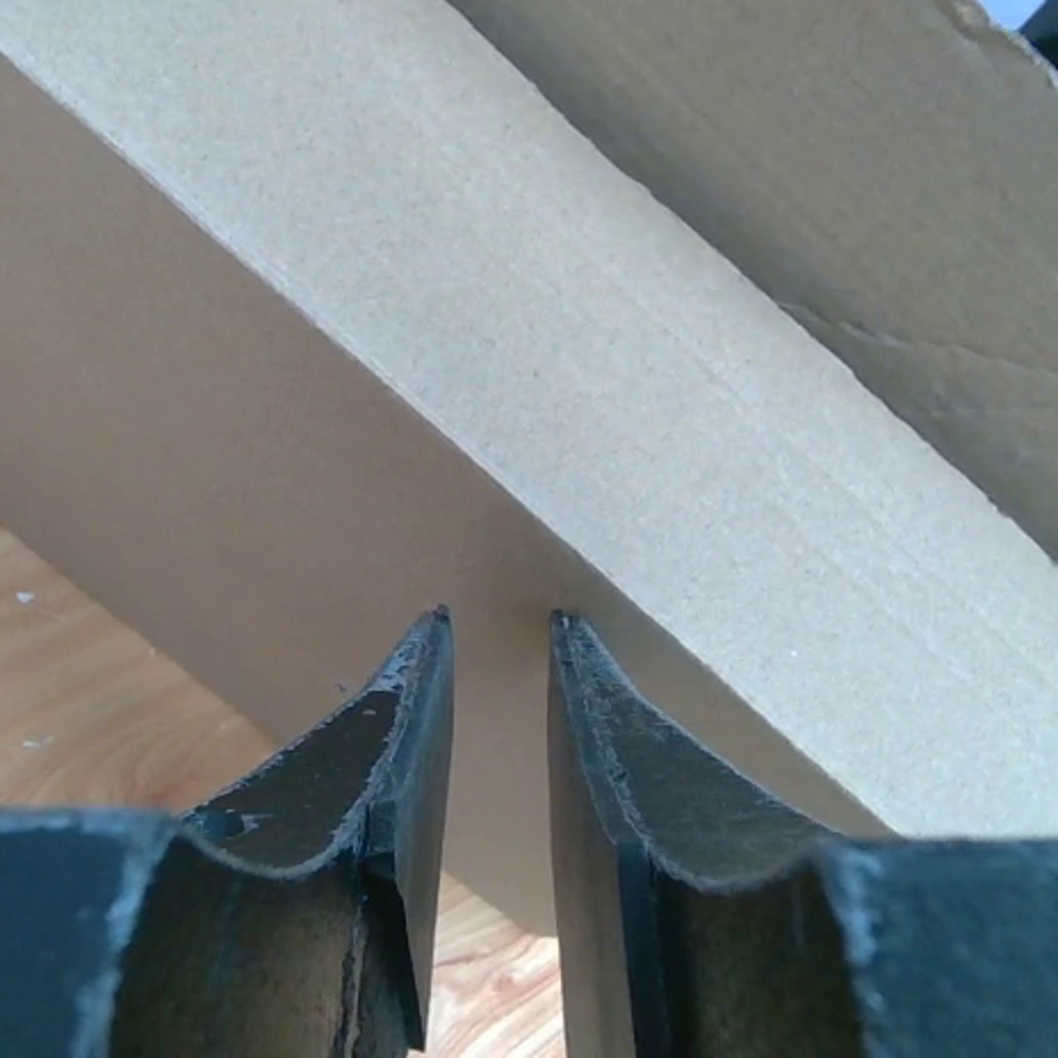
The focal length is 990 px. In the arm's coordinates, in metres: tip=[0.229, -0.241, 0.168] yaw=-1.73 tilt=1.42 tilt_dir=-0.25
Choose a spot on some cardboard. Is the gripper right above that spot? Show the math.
Cardboard: at (240, 283)
Spot straight below the gripper: (501, 635)
Gap right in the picture ≈ -0.051 m
Gap up in the picture ≈ 0.031 m
Picture right, in the arm's axes = (cos(yaw), sin(yaw)) = (cos(-1.73), sin(-1.73)) = (-0.159, -0.987)
Picture up, in the arm's axes = (-sin(yaw), cos(yaw)) = (0.987, -0.159)
Move = gap right × picture right + gap up × picture up = -0.051 × (-0.159, -0.987) + 0.031 × (0.987, -0.159) = (0.039, 0.045) m
Goal = tip + move = (0.229, -0.241) + (0.039, 0.045) = (0.268, -0.196) m
Length of the move = √(0.039² + 0.045²) = 0.060 m
Lined up (within 0.02 m)? 0.060 ≥ 0.02, so no
